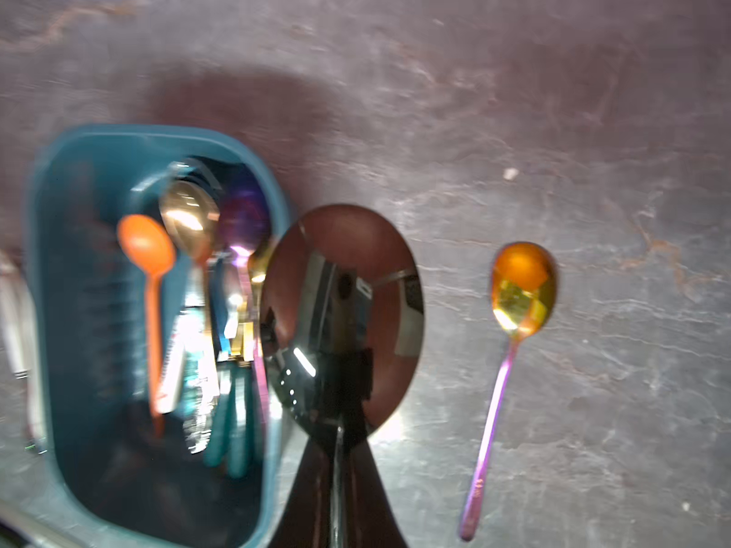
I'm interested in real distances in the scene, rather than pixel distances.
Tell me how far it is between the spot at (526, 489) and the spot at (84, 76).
Taking depth into account, the spot at (526, 489) and the spot at (84, 76) are 17.2 inches apart.
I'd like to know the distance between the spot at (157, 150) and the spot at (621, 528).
In the real scene, the spot at (157, 150) and the spot at (621, 528) are separated by 15.2 inches, point to point.
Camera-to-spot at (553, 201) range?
The estimated depth of the spot at (553, 201) from the camera is 8.0 inches.
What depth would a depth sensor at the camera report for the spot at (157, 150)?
From where the picture was taken, the spot at (157, 150) is about 7.1 inches away.
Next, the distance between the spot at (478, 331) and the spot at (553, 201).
The 3D distance between the spot at (478, 331) and the spot at (553, 201) comes to 3.5 inches.
